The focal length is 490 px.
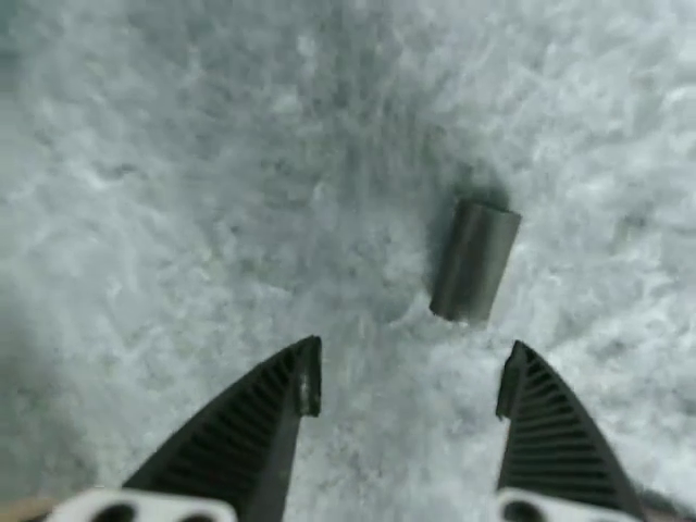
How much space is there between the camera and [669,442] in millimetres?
154

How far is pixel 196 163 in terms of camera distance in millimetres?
149

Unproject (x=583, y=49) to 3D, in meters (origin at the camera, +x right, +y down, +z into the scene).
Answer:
(0.061, -0.058, 0.134)

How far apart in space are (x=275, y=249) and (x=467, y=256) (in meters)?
0.058

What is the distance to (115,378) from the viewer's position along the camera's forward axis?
6.52 inches

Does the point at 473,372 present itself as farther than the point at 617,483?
Yes

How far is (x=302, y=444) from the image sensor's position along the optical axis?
0.540 feet

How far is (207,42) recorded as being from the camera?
0.466ft

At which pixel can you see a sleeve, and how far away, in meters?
(474, 261), 0.136 meters

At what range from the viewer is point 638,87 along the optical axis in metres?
0.135

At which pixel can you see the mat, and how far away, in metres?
[196, 196], 0.151 metres

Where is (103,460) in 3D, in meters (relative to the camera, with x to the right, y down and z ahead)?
(-0.090, 0.070, 0.173)

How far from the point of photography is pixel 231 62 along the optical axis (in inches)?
5.60

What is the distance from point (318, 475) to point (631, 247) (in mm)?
123

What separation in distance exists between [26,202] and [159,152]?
1.87 inches

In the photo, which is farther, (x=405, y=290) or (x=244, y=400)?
(x=405, y=290)

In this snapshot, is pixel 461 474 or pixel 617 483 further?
pixel 461 474

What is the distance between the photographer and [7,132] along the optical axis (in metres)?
0.151

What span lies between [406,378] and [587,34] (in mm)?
112
